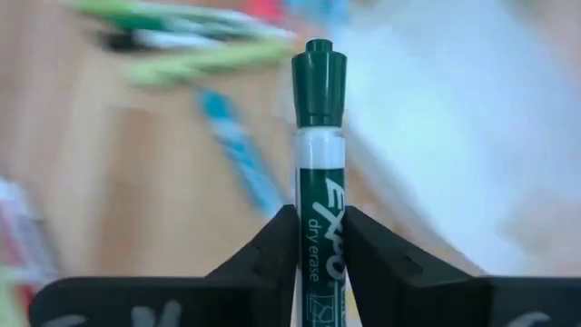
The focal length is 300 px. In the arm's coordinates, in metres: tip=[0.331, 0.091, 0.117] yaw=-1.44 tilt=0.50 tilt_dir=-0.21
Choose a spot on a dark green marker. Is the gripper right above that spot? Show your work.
Dark green marker: at (319, 136)
Spot straight below the gripper: (319, 214)
Error right in the image ~ -0.007 m
Error up in the image ~ 0.025 m
Image right, in the arm's axes = (cos(yaw), sin(yaw)) = (cos(-1.44), sin(-1.44)) = (0.130, -0.991)
Image up, in the arm's axes = (-sin(yaw), cos(yaw)) = (0.991, 0.130)
Move = error right * image right + error up * image up = -0.007 * (0.130, -0.991) + 0.025 * (0.991, 0.130) = (0.024, 0.010) m
Target = tip + move = (0.331, 0.091) + (0.024, 0.010) = (0.355, 0.101) m
Length of the move = sqrt(0.024**2 + 0.010**2) = 0.026 m
Lined up (within 0.02 m)? 0.026 >= 0.02, so no
